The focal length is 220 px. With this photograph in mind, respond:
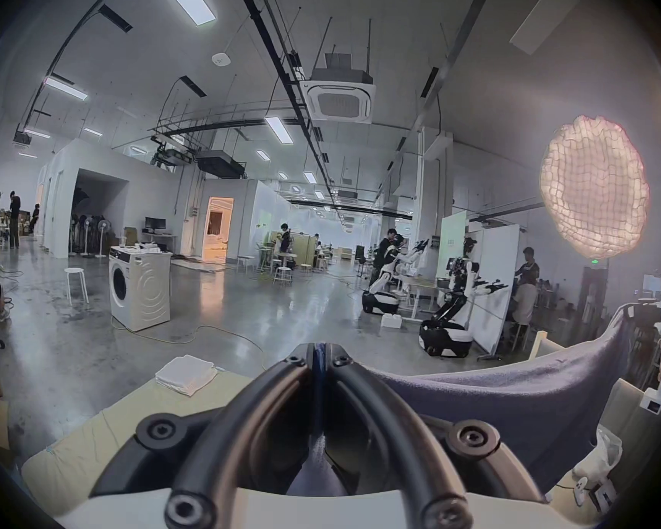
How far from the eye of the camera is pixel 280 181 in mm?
7305

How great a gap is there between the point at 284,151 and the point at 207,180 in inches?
114.70

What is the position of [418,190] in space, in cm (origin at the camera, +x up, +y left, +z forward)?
(217.4, -262.5, 584.6)

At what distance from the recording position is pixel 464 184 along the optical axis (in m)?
5.78

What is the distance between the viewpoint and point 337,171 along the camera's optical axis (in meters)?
7.50

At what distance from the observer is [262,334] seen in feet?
8.26

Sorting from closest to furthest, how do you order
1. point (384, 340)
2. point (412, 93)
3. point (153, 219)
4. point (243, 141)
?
1. point (384, 340)
2. point (412, 93)
3. point (153, 219)
4. point (243, 141)

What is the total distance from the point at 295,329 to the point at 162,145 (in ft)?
21.97

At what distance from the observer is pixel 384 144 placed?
647.5 cm

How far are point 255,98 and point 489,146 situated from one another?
7.20 metres

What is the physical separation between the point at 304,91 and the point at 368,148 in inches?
206.63

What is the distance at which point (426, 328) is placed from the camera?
2.56 metres

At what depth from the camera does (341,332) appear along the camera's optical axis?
297.2 cm

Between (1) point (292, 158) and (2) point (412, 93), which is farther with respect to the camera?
(1) point (292, 158)

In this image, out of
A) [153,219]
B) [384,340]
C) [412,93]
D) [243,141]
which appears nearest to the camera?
[384,340]

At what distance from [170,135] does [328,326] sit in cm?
617.0

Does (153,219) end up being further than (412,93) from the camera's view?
Yes

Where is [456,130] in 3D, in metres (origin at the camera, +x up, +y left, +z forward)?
(3.881, -3.759, 4.905)

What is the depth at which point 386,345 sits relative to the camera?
8.790 ft

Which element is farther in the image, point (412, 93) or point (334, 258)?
point (334, 258)

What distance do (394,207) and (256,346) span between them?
636.1 cm

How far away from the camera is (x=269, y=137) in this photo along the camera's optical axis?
622.2cm

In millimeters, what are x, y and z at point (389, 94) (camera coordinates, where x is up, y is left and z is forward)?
(4181, -1502, 4142)
